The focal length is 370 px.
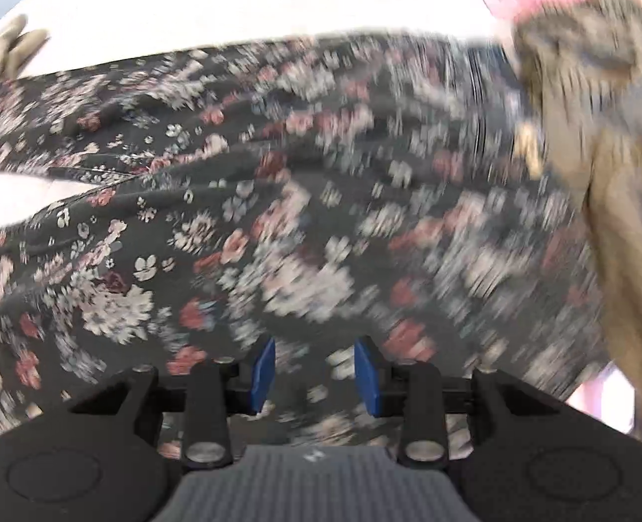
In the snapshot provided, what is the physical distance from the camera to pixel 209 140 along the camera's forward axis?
12.09 inches

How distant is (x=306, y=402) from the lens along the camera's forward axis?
20.4cm

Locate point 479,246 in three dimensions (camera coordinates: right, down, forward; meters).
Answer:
(0.114, -0.010, 0.251)

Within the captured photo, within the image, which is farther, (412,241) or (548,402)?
(412,241)

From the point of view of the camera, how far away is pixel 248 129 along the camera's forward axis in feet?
1.028

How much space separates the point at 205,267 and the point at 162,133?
17.1 centimetres

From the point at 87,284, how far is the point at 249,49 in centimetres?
32.0

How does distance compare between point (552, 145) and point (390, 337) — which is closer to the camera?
point (390, 337)

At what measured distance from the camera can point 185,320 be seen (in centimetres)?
22.5

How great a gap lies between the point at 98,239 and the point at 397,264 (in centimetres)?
21.9

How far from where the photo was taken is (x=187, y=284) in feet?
0.766

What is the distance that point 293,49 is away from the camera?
1.230 feet

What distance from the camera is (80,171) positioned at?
0.289 metres

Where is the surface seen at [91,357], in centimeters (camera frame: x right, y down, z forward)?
(-15.8, 6.7, 21.5)

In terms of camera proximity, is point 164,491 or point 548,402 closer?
point 164,491

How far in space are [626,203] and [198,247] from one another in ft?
1.091

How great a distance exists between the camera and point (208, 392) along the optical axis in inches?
3.00

